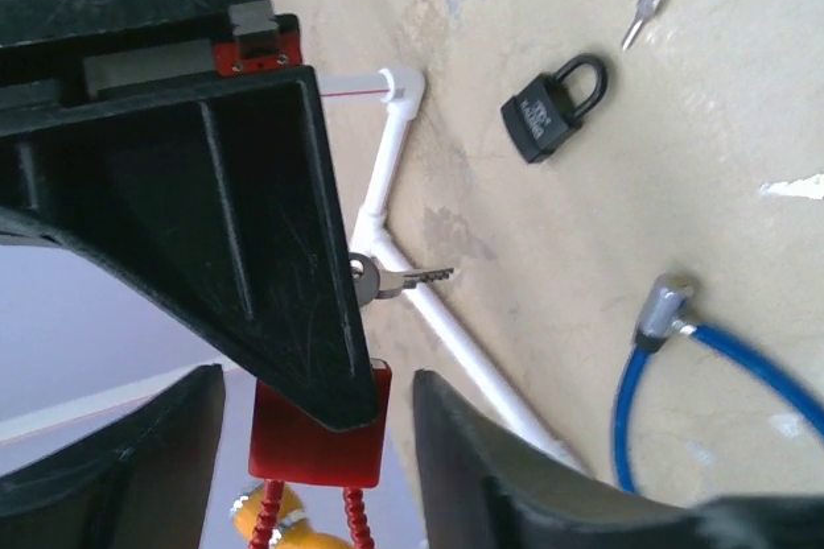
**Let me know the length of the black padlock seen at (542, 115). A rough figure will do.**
85 mm

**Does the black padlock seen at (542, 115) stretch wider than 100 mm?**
No

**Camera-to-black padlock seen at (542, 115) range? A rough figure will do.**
439 mm

